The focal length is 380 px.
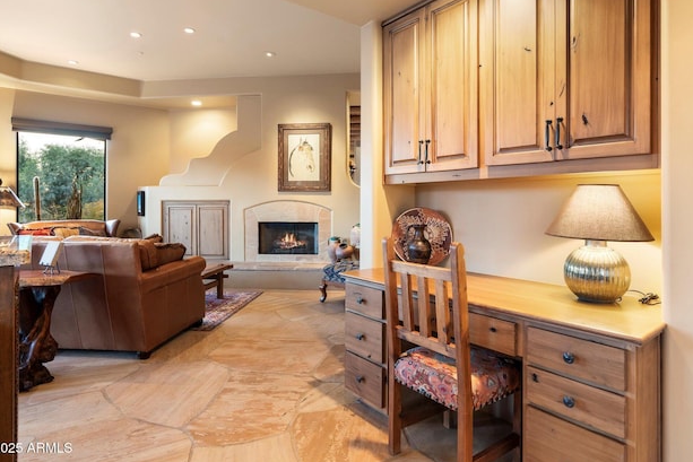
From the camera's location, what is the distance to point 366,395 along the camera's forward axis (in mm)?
2096

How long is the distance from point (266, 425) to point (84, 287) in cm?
192

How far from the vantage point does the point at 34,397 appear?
2.43m

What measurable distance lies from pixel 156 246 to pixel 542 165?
2.99 metres

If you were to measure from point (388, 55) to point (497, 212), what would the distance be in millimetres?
1188

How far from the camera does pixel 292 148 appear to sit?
19.8 feet

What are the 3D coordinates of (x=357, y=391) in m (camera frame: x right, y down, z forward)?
(0.06, 0.90, 2.16)

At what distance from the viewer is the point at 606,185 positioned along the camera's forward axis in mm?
1547

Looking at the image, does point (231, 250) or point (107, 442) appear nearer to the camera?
point (107, 442)

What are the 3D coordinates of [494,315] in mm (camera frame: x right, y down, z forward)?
(603, 344, 1553)

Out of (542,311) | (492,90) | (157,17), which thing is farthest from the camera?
(157,17)

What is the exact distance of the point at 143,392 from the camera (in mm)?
2483

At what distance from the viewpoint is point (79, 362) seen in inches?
118

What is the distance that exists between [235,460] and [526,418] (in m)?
1.30

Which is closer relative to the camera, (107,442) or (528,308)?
(528,308)

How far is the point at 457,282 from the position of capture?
1379 mm

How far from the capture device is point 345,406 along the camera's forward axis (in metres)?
2.28

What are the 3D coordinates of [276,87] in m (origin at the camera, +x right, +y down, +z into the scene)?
(-1.10, -2.27, 6.06)

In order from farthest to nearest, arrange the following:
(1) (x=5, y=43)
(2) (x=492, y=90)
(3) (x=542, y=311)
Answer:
(1) (x=5, y=43) > (2) (x=492, y=90) > (3) (x=542, y=311)

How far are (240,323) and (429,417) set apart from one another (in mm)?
2538

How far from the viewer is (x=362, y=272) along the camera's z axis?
7.54ft

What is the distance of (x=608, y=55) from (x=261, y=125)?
5.35 meters

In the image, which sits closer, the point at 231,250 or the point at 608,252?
the point at 608,252
